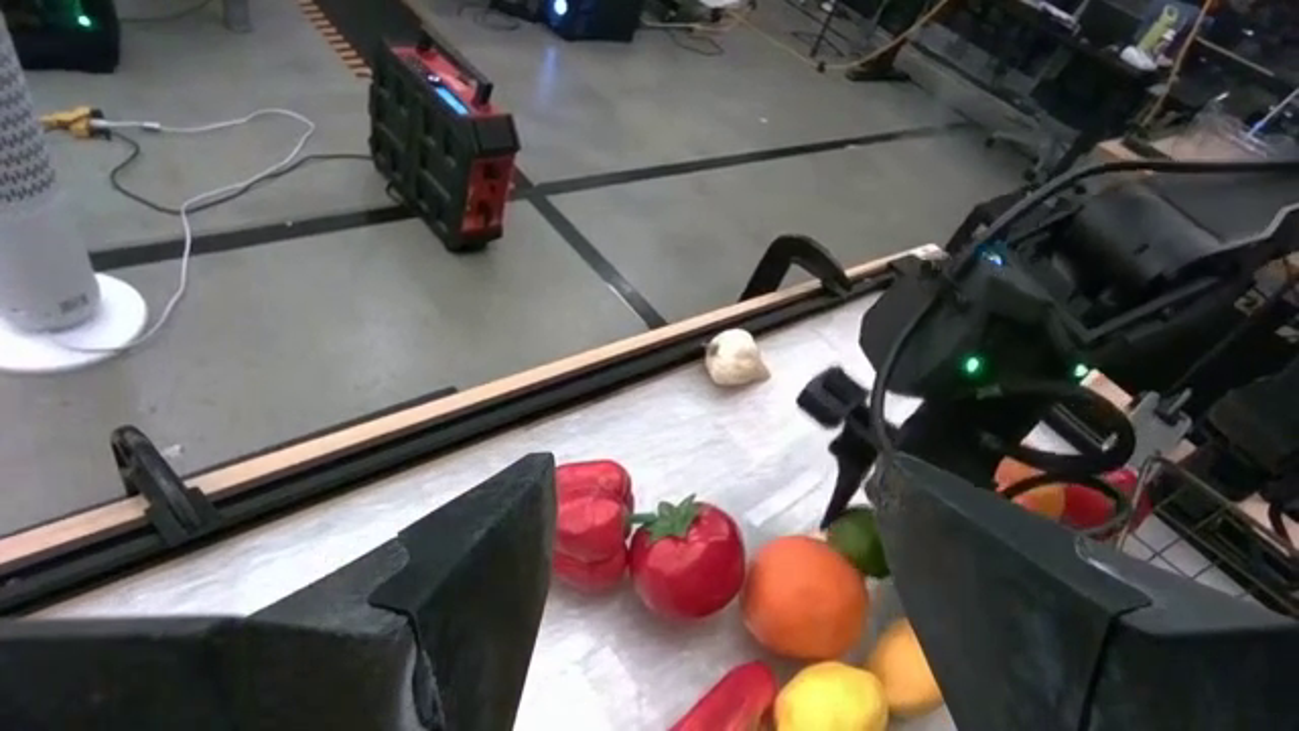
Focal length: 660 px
Q1. How wide does the tomato measure? Tell me briefly.
A1. Approximately 6.7 centimetres.

